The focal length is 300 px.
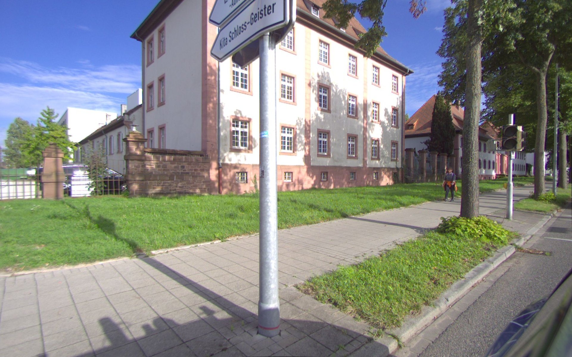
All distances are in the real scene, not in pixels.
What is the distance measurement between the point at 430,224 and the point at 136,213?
7.83 meters

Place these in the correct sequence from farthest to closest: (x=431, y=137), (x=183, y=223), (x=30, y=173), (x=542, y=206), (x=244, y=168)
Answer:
1. (x=431, y=137)
2. (x=244, y=168)
3. (x=542, y=206)
4. (x=30, y=173)
5. (x=183, y=223)

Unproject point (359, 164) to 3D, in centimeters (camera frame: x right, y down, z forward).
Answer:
(662, -91, 2532)

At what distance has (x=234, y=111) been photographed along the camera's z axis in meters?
16.7

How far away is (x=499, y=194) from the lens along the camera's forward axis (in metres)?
17.7

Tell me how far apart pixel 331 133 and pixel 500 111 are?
45.2ft

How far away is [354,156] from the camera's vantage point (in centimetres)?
2470

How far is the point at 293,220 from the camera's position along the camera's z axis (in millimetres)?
7908

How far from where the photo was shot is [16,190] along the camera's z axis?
10.8m

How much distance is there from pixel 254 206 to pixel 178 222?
266 cm

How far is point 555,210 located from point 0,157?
2020 centimetres

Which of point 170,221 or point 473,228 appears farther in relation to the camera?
point 170,221

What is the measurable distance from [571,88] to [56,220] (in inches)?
1177

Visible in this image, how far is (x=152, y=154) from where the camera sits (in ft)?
44.5

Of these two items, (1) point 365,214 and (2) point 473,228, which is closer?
(2) point 473,228

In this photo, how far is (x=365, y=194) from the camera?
14.0 m

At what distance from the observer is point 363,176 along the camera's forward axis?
2561cm

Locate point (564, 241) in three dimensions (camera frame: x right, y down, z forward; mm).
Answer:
(6400, 1451, 6689)

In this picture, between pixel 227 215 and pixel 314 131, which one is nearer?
pixel 227 215

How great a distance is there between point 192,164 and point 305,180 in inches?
336

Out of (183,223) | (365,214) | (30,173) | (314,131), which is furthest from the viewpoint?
(314,131)

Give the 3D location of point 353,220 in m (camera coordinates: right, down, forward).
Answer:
(1.98, 1.23, 8.25)

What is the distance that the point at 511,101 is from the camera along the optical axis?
21.3m
